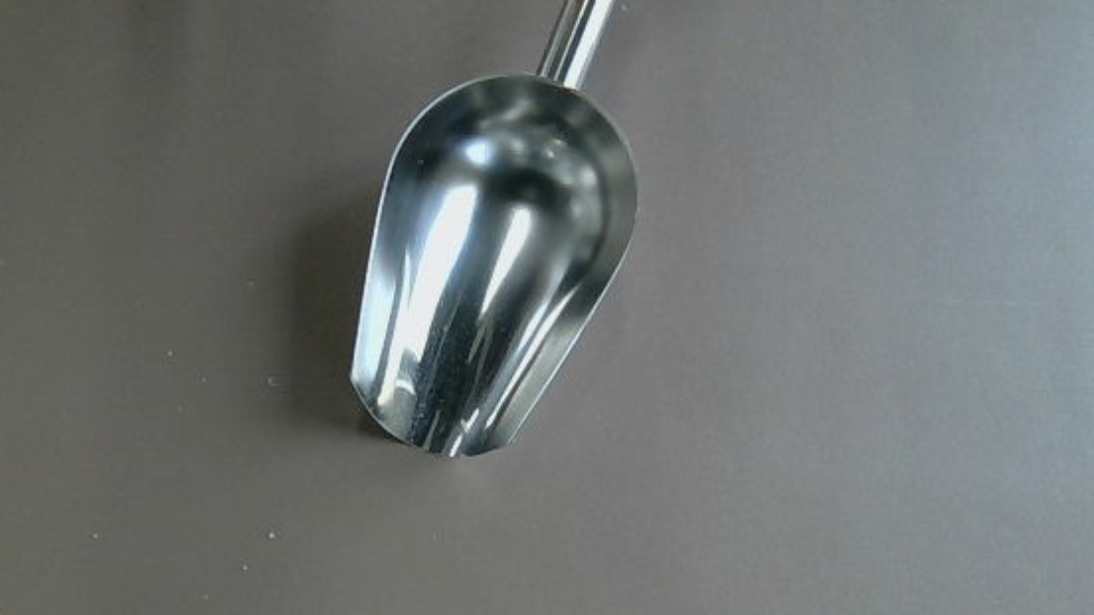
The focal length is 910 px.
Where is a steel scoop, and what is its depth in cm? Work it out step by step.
Location: (507, 212)
Endpoints: (387, 175), (632, 224)
Apparent size = sqrt((632 - 387)^2 + (224 - 175)^2) = 250 px
Actual size ≈ 9.6 cm
Depth = focal length * actual size / apparent size = 910 * 9.6 / 250 = 34.9 cm
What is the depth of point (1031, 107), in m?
0.401
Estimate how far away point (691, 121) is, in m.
0.399
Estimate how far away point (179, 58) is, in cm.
40.2
